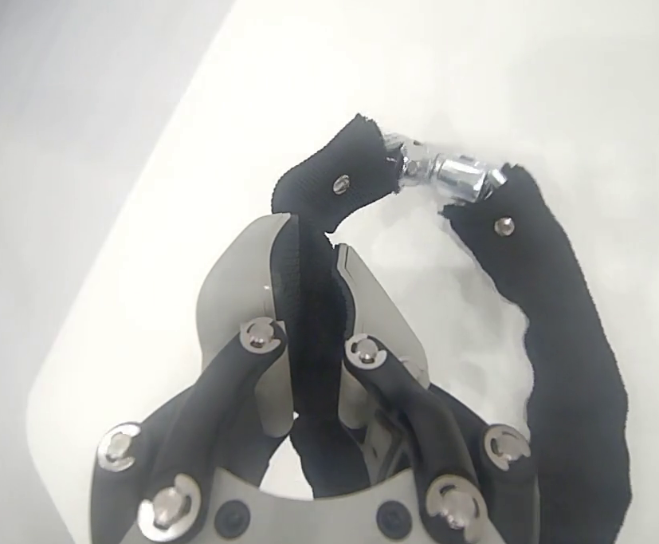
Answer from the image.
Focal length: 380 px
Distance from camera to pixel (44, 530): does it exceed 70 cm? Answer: Yes.
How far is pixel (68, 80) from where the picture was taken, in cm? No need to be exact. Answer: 137
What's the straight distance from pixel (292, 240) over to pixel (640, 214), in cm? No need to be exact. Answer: 14
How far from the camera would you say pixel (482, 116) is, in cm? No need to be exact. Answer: 17
